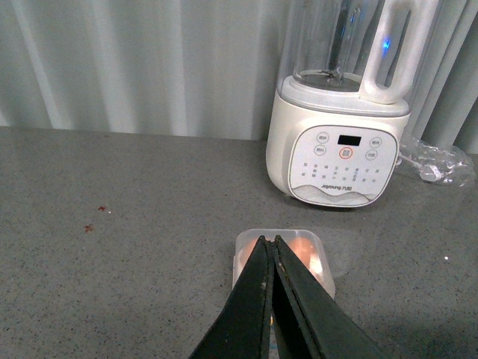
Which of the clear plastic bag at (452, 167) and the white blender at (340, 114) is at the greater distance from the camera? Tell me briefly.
It's the clear plastic bag.
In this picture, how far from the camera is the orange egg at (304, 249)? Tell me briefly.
Around 32.8 cm.
